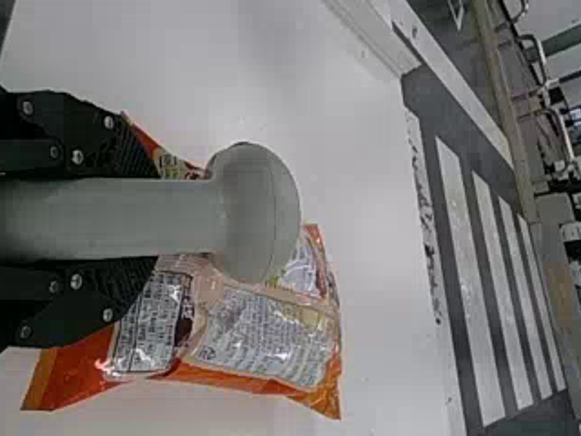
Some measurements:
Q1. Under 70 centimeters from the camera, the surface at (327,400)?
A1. yep

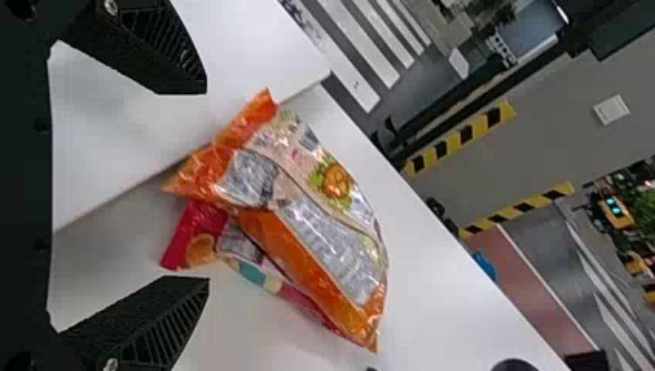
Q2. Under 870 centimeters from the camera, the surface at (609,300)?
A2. yep

